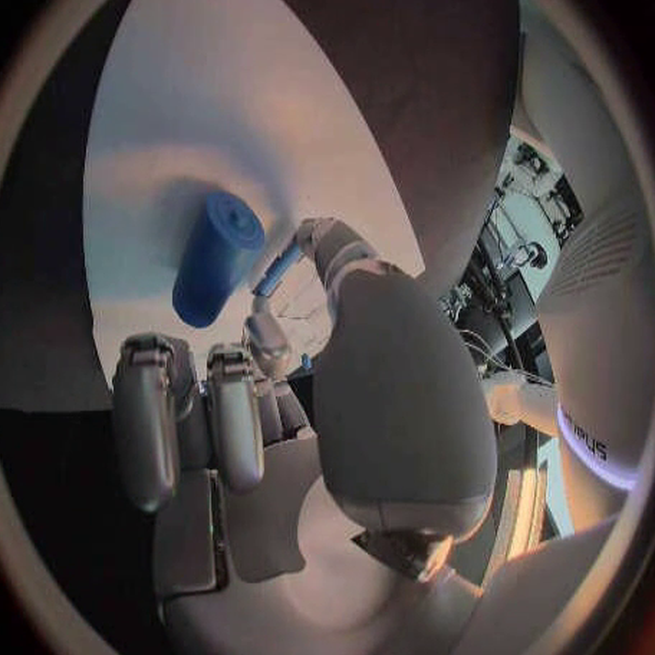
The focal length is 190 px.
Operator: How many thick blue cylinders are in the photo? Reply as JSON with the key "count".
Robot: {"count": 1}
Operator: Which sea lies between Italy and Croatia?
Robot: The Adriatic Sea lies between Italy and Croatia.
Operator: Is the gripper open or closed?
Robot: Mostly closed
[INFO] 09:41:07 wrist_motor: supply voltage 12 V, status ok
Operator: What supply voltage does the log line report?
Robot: 12 V
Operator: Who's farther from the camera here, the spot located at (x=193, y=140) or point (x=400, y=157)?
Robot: point (x=400, y=157)
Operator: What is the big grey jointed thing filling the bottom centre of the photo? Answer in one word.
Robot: Hand
